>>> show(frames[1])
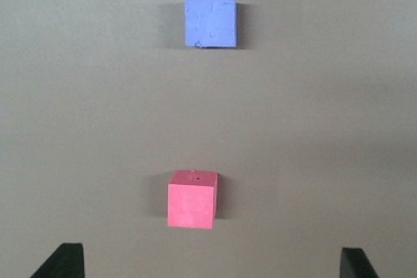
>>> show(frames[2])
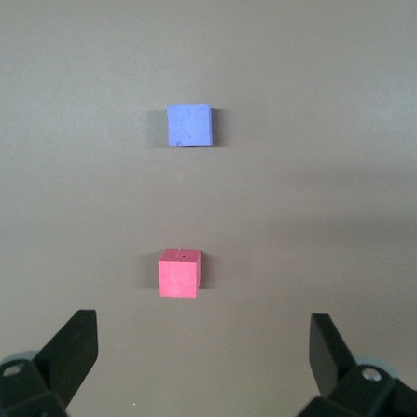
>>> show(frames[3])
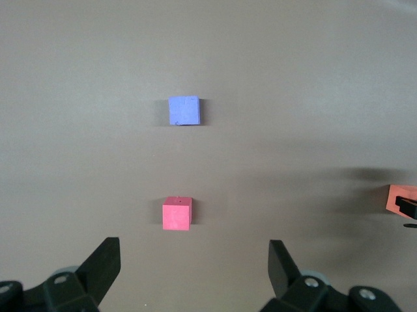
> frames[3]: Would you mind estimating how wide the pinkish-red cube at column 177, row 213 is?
~6.6 centimeters
